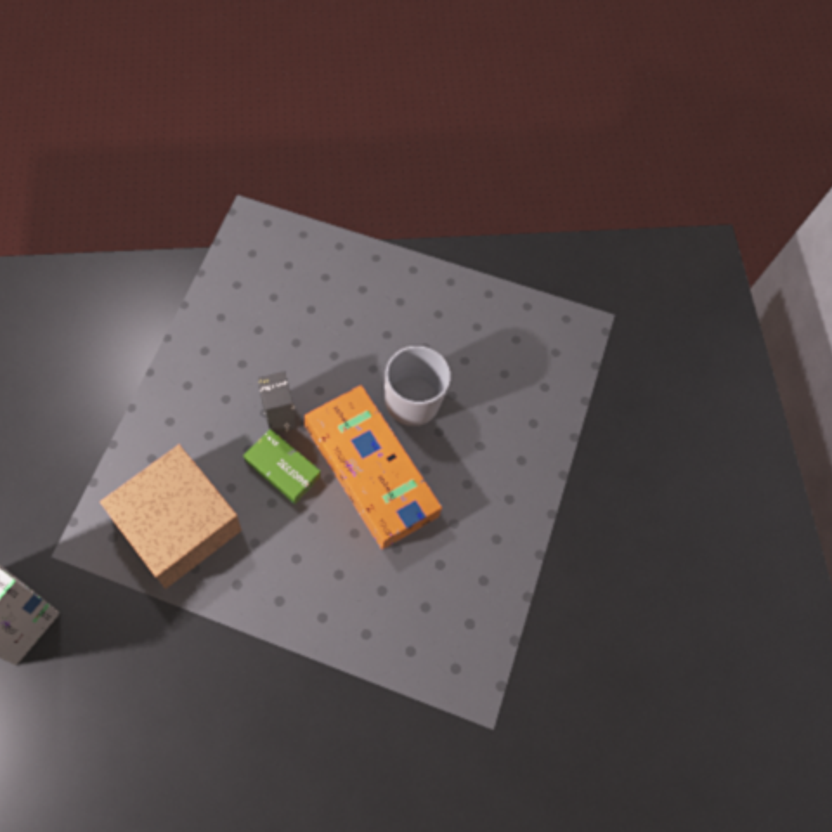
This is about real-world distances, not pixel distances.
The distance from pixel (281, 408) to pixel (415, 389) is 5.9 inches.
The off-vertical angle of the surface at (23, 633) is 0°.
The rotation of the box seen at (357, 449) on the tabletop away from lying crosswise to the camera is 58°.
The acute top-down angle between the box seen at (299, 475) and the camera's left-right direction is 39°.
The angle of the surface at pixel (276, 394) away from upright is 90°.
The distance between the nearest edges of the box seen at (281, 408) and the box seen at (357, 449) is 0.4 inches.
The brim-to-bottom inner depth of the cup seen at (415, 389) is 2.3 inches.
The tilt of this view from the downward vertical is 24°.
